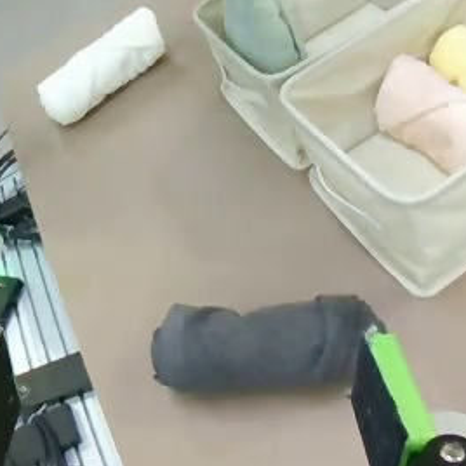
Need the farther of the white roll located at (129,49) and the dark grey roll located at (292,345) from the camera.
The white roll, by depth.
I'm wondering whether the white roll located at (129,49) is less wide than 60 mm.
nope
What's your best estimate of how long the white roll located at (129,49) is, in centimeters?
Roughly 21.6 cm at its longest.
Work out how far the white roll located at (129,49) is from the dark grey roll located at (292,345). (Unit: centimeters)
The distance is about 57.6 cm.
